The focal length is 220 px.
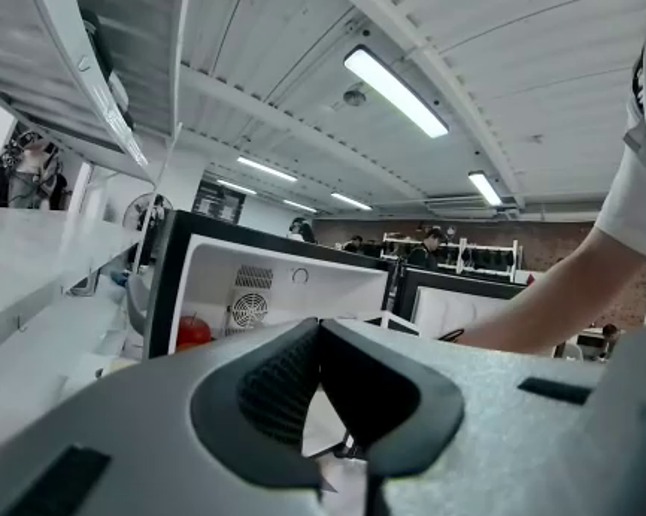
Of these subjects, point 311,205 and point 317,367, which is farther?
point 311,205

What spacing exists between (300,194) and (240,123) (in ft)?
5.971

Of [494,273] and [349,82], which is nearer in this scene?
[349,82]

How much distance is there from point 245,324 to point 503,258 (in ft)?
13.940

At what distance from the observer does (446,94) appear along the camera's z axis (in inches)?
55.80

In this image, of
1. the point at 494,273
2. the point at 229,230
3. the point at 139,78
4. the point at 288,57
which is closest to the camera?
the point at 229,230

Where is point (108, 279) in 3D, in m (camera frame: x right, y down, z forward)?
(-1.636, 0.248, 1.349)

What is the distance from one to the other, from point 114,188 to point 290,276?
450.5cm

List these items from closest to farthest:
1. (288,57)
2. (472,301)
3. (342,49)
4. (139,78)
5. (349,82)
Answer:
(472,301) → (139,78) → (342,49) → (288,57) → (349,82)

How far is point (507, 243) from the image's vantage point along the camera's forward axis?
138.22 inches

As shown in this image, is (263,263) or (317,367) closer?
(317,367)

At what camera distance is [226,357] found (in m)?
0.073

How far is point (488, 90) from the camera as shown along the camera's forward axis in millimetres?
1380

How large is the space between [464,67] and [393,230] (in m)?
3.496

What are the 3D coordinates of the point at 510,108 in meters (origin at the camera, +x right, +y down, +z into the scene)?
(1.833, -1.318, 1.480)

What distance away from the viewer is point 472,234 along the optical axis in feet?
13.045

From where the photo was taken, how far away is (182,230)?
0.723 ft

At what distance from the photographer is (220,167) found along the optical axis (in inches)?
154.63

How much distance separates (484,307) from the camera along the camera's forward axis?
0.408 m

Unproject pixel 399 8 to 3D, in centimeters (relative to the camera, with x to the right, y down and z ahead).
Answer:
(54.3, -160.5, 88.4)

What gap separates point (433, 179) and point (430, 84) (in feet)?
7.285

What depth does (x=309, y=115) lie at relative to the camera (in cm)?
248.4

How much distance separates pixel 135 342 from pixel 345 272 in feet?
6.995
